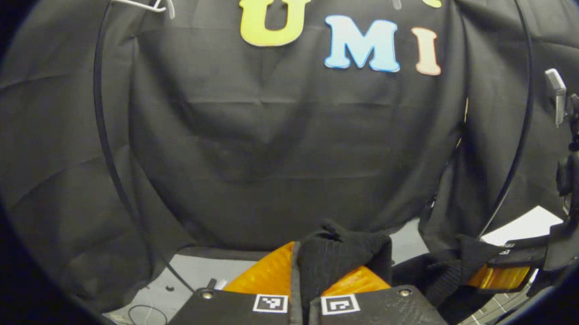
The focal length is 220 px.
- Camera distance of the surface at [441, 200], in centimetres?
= 109.0
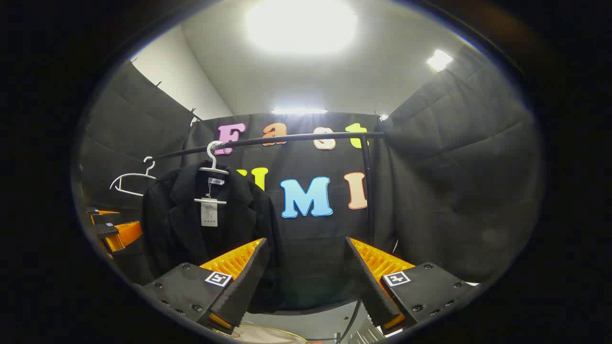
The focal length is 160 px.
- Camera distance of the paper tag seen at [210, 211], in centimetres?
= 36.1
